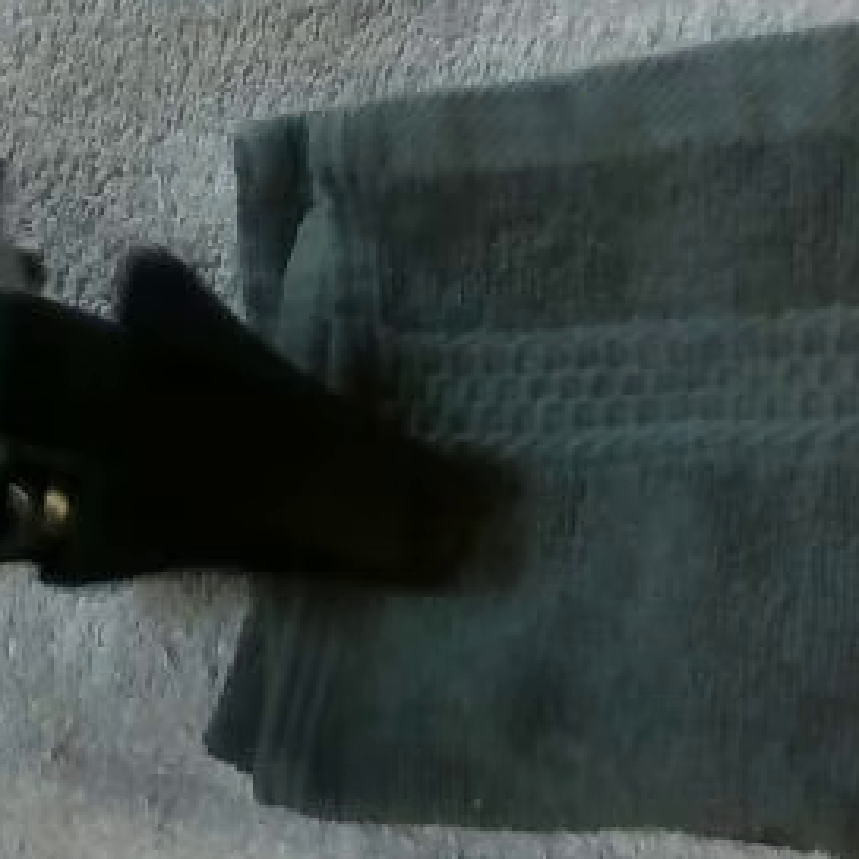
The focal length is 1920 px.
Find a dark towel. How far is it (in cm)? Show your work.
Position in the image: (683, 285)
Edges: (586, 827), (623, 66)
Apparent span = sqrt((623 - 586)^2 + (827 - 66)^2) = 762 px
True span ≈ 14.7 cm
Distance = focal length * true span / apparent span = 1920 * 14.7 / 762 = 37.0 cm
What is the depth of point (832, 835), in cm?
35.0
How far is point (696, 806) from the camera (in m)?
0.358
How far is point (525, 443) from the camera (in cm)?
37.3
